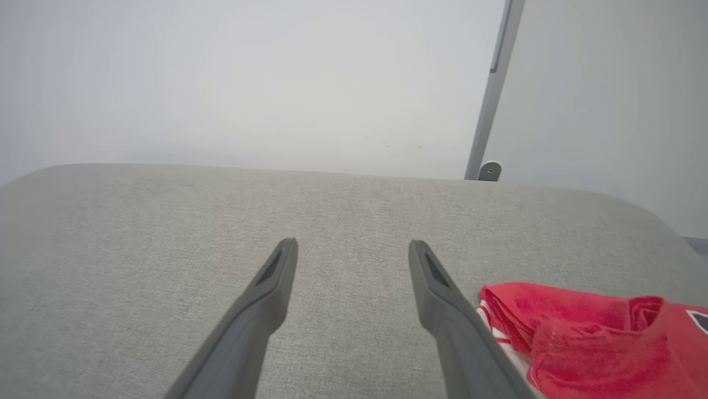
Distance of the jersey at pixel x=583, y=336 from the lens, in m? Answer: Around 0.150 metres
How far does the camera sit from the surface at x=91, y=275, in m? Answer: Around 0.275 metres
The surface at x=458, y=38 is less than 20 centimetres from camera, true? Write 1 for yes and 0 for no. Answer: 0
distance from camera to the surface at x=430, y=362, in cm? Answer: Around 20.7 centimetres
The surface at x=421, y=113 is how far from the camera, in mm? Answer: Around 547 millimetres
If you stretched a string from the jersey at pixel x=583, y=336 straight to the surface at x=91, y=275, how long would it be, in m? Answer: Around 0.414 metres
